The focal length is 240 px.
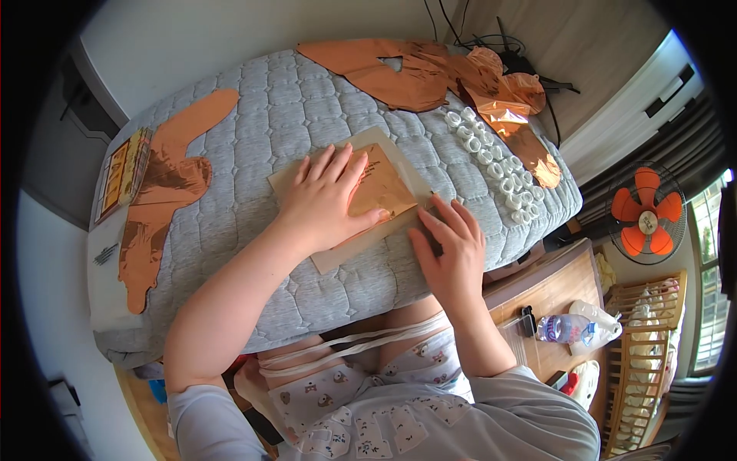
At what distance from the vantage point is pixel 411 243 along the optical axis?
311mm

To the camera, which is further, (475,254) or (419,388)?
(419,388)

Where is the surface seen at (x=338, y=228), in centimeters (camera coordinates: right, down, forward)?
(-4.6, -1.3, 27.2)

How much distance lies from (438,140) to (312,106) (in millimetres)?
228

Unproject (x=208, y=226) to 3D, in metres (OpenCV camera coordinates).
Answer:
(-0.244, -0.019, 0.276)

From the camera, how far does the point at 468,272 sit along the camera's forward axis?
271mm

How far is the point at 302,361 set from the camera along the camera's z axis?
17.26 inches

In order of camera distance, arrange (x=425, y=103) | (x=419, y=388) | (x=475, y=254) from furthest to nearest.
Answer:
(x=419, y=388)
(x=425, y=103)
(x=475, y=254)

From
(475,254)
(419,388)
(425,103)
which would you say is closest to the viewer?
(475,254)

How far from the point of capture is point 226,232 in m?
0.280

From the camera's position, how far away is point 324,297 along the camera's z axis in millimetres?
282

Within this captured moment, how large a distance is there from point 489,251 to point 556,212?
0.199 meters

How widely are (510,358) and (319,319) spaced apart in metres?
0.326

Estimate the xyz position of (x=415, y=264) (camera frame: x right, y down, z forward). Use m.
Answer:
(0.051, 0.033, 0.310)

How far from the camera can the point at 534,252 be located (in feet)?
3.157

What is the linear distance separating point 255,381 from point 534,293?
0.921m

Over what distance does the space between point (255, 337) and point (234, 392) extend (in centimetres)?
40.7

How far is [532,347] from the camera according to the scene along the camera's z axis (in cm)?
62.1

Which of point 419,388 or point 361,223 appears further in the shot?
point 419,388

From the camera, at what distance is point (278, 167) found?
1.044 ft

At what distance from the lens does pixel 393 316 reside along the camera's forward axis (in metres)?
0.589

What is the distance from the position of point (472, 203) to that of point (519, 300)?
1.762 ft
